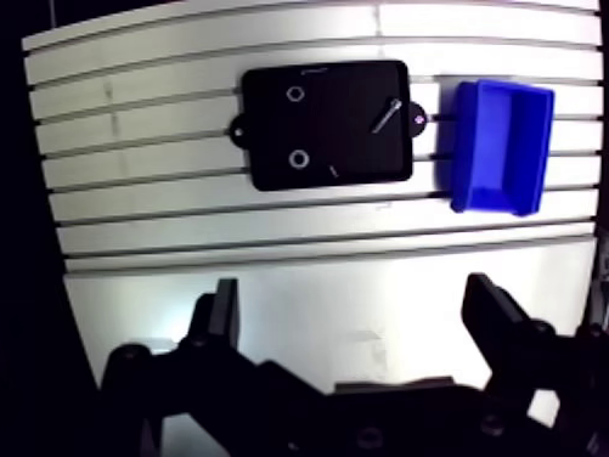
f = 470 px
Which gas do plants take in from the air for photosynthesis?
Carbon dioxide
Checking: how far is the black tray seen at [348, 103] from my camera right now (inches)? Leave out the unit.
21.5
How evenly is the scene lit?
The lighting is uneven, with bright glare on the pale surface and very dark areas around the edges.
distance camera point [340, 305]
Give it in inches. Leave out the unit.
25.0
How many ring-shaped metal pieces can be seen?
Two rings
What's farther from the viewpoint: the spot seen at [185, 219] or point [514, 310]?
spot seen at [185, 219]
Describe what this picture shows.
A dark two-jawed gripper is over a pale slatted surface holding a black tray of small metal hardware and an open blue bin.
